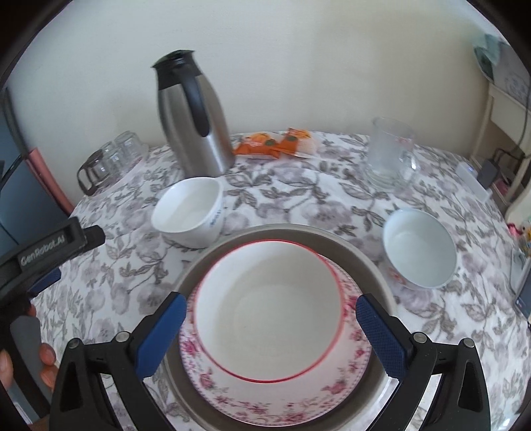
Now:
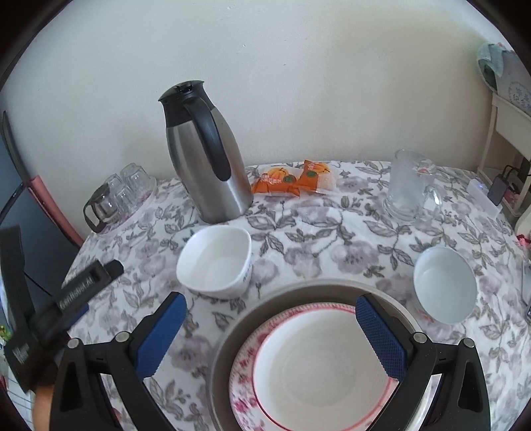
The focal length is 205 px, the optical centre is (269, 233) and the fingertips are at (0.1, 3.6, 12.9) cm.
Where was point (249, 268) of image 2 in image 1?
[218, 216]
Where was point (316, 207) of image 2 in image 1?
[292, 168]
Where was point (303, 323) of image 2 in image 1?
[259, 259]
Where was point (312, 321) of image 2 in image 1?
[270, 258]
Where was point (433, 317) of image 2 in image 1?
[405, 278]
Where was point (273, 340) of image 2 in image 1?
[223, 272]
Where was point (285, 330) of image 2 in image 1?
[237, 264]
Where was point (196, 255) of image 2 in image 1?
[173, 206]
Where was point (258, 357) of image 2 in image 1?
[201, 287]
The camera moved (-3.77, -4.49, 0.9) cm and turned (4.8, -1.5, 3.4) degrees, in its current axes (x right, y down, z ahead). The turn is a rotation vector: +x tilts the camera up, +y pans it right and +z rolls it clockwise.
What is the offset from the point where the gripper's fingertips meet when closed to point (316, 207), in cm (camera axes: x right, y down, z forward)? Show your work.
Same point in image 1: (292, 168)
Lens distortion: small
Without the rotation = (292, 168) rotated by (-4.8, 1.5, -3.4) degrees = (294, 185)
Shift in x = 294 - 316 = -22 px
Pixels from centre = 294 - 269 = 25 px
Depth = (focal length × move right - pixels from centre × move ahead) / shift = (205 × (-3.77) - 25 × 0.9) / (-22) = (-772.85 - 22.5) / (-22) = -795.35 / (-22) = 36.2 cm
Right of the camera ≈ 8.5 cm
Down from the camera ≈ -4.7 cm
Offset = (right, down, depth) - fingertips = (8.5, -4.7, 36.2) - (0.1, 3.6, 12.9) = (8.4, -8.3, 23.3) cm
If I closed now, would that point be between the fingertips? no
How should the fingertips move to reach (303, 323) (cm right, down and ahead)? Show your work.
Same point in image 1: (259, 259)
Lens distortion: too large to triangulate
Depth by eye ≈ 17.4 cm
Right of the camera ≈ 3.1 cm
Down from the camera ≈ 8.3 cm
Offset = (right, down, depth) - fingertips = (3.1, 8.3, 17.4) - (0.1, 3.6, 12.9) = (3.0, 4.7, 4.5) cm
If I closed now, would that point be between the fingertips? no
